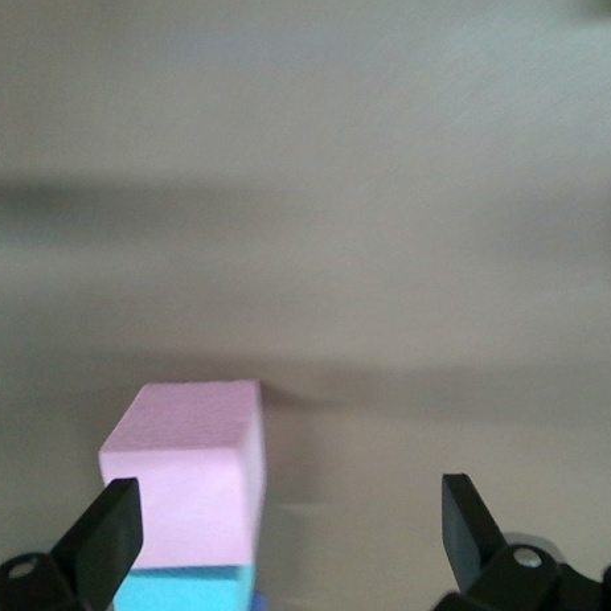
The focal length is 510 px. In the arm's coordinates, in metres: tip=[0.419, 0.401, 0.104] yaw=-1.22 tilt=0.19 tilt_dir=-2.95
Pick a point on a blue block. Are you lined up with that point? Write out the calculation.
Blue block: at (184, 587)
Spot straight below the gripper: (309, 350)
Gap right in the picture ≈ -0.051 m
Gap up in the picture ≈ -0.075 m
Picture right, in the arm's axes = (cos(yaw), sin(yaw)) = (cos(-1.22), sin(-1.22)) = (0.344, -0.939)
Picture up, in the arm's axes = (-sin(yaw), cos(yaw)) = (0.939, 0.344)
Move = gap right × picture right + gap up × picture up = -0.051 × (0.344, -0.939) + (-0.075) × (0.939, 0.344) = (-0.088, 0.022) m
Goal = tip + move = (0.419, 0.401) + (-0.088, 0.022) = (0.331, 0.423) m
Distance to move = √((-0.088)² + 0.022²) = 0.091 m
Lined up (within 0.02 m)? 0.091 ≥ 0.02, so no
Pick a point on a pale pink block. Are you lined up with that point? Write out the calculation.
Pale pink block: at (187, 439)
Spot straight below the gripper: (309, 350)
Gap right in the picture ≈ -0.046 m
Gap up in the picture ≈ -0.010 m
Picture right, in the arm's axes = (cos(yaw), sin(yaw)) = (cos(-1.22), sin(-1.22)) = (0.344, -0.939)
Picture up, in the arm's axes = (-sin(yaw), cos(yaw)) = (0.939, 0.344)
Move = gap right × picture right + gap up × picture up = -0.046 × (0.344, -0.939) + (-0.010) × (0.939, 0.344) = (-0.025, 0.040) m
Goal = tip + move = (0.419, 0.401) + (-0.025, 0.040) = (0.394, 0.441) m
Distance to move = √((-0.025)² + 0.040²) = 0.047 m
Lined up (within 0.02 m)? 0.047 ≥ 0.02, so no
